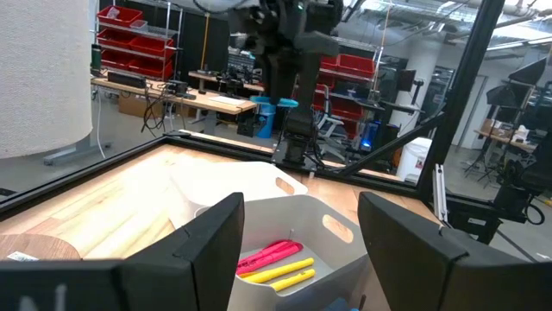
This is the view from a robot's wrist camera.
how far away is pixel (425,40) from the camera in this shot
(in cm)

430.8 cm

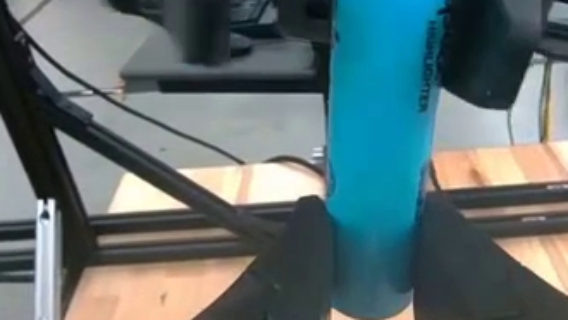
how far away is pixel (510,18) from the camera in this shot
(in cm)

8.4 cm

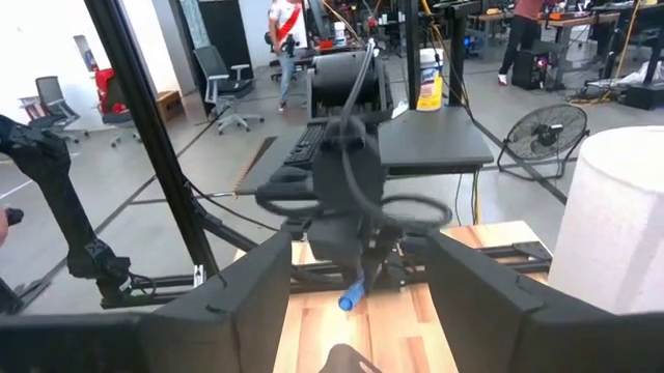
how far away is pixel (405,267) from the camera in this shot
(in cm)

75.4 cm

